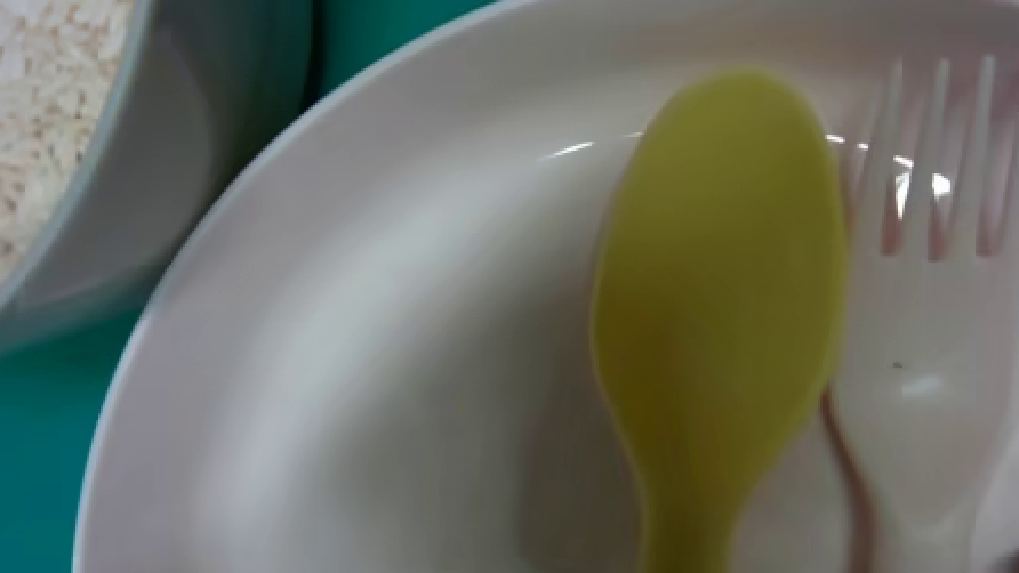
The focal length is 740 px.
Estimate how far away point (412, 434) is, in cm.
11.6
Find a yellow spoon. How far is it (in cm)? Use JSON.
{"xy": [718, 279], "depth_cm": 9.9}
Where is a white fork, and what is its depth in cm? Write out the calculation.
Pixel: (933, 364)
Endpoints: (832, 387), (1014, 403)
Size in pixels = √((1014 − 832)² + (403 − 387)²) = 183 px
Actual size ≈ 2.5 cm
Distance from the camera = focal length × actual size / size in pixels = 740 × 2.5 / 183 = 10.1 cm
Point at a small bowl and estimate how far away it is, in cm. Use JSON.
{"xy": [206, 97], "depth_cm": 9.4}
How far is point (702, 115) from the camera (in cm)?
9.8
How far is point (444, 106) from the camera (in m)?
0.096
